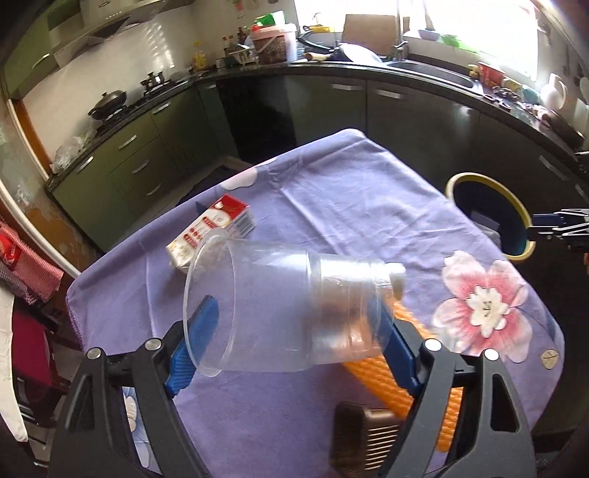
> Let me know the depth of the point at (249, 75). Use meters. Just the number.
0.921
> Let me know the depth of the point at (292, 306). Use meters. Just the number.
0.085
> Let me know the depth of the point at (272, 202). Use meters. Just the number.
0.327
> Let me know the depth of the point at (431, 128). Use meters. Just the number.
0.579
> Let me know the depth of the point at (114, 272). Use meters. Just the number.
0.288
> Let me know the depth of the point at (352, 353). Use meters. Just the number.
0.090
